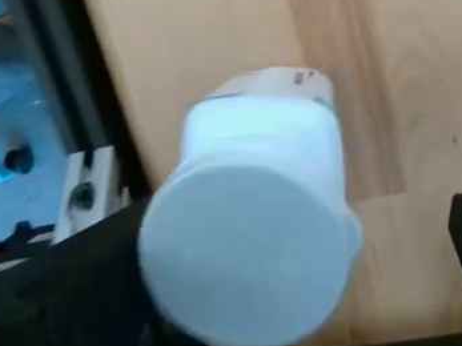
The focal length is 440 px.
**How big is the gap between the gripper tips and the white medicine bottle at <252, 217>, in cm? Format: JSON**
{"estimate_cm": 3.9}

